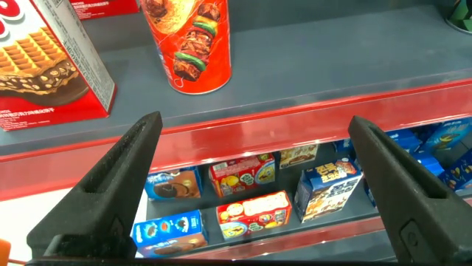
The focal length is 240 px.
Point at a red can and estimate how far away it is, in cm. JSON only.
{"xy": [189, 22], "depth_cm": 18.5}
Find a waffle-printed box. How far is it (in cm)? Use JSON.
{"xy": [57, 85], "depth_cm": 19.2}
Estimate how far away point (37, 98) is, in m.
0.20
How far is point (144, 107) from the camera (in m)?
0.23
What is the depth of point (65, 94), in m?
0.20
